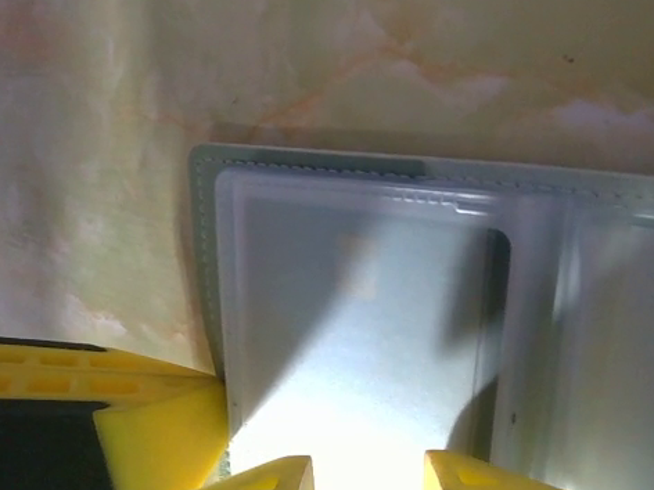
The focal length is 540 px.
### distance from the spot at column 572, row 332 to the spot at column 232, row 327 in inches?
2.8

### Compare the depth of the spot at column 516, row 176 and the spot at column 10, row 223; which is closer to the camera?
spot at column 516, row 176

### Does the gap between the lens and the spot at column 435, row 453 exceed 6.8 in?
no

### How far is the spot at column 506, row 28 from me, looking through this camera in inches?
3.3

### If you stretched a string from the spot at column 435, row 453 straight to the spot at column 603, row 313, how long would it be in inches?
1.4

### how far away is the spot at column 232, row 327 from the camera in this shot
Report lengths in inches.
4.6

